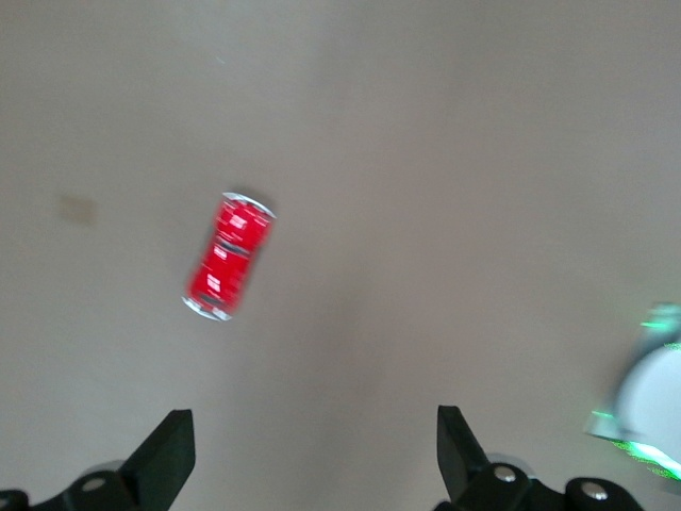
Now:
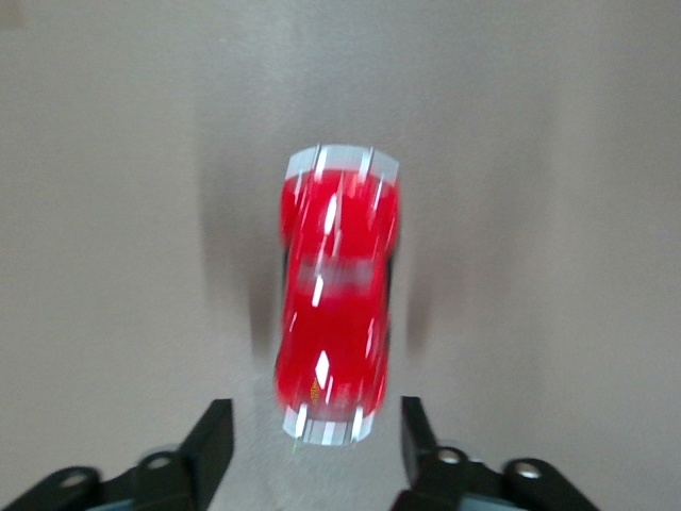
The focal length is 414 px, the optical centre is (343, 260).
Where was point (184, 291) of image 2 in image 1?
[131, 351]
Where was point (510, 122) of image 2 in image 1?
[288, 320]
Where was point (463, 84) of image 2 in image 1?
[274, 301]
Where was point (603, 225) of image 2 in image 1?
[315, 364]
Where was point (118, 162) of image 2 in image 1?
[117, 293]
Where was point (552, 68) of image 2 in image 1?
[310, 304]
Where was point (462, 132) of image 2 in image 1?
[269, 318]
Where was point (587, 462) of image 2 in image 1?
[286, 452]
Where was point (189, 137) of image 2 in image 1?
[153, 292]
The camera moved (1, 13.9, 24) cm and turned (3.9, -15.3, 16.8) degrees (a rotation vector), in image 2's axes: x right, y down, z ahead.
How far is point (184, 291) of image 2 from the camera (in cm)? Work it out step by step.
In image 1: (131, 351)
Lens distortion: small
With the camera's turn undone = (131, 351) rotated by (-3.9, 15.3, -16.8) degrees = (288, 411)
Shift in y = 411 - 291 = 120 px
Pixels from centre = 411 - 260 = 151 px
Depth = (focal length * move down - pixels from centre * move ahead) / shift = (414 * 13.9 - 151 * 24) / 120 = (5754.6 - 3624) / 120 = 2130.6 / 120 = 17.8 cm
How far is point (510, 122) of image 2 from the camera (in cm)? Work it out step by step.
In image 1: (288, 320)
Lens distortion: small
With the camera's turn undone = (288, 320) rotated by (-3.9, 15.3, -16.8) degrees = (422, 347)
Shift in y = 347 - 122 = 225 px
Pixels from centre = 347 - 260 = 87 px
Depth = (focal length * move down - pixels from centre * move ahead) / shift = (414 * 13.9 - 87 * 24) / 225 = (5754.6 - 2088) / 225 = 3666.6 / 225 = 16.3 cm
